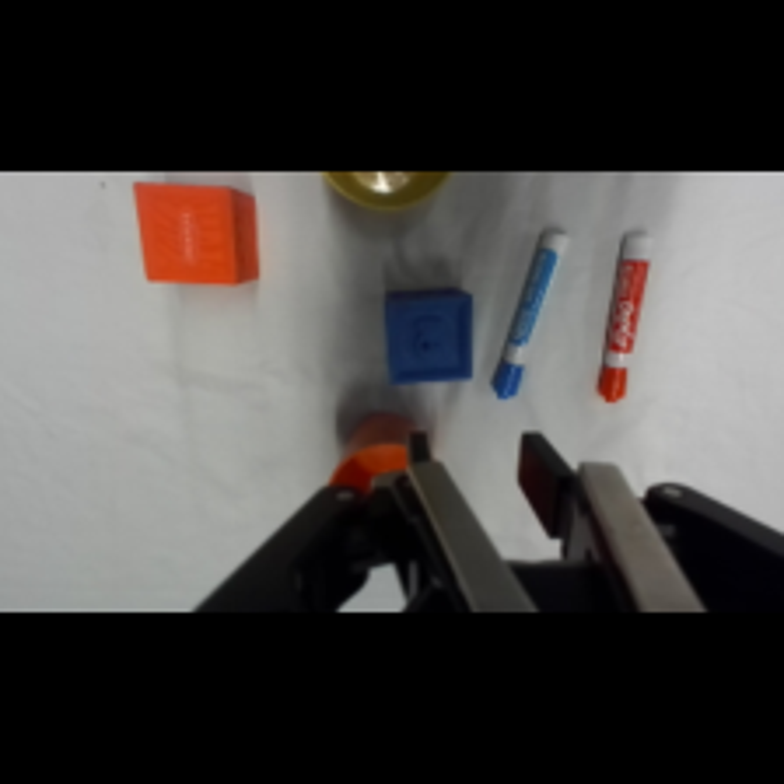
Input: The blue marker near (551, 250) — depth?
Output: It's about 0.303 m away.
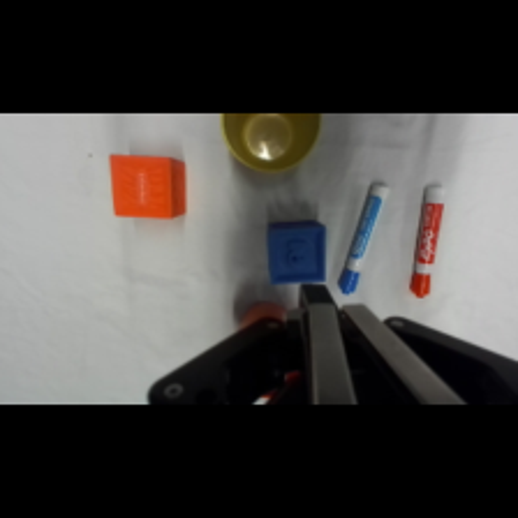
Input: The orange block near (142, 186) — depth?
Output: It's about 0.265 m away.
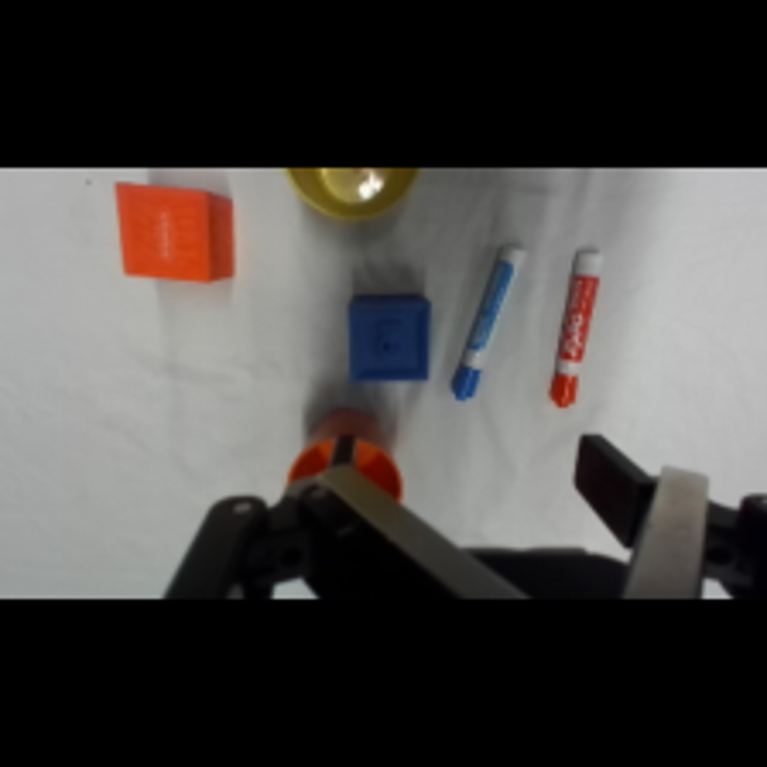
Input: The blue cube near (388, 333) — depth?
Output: It's about 0.295 m away.
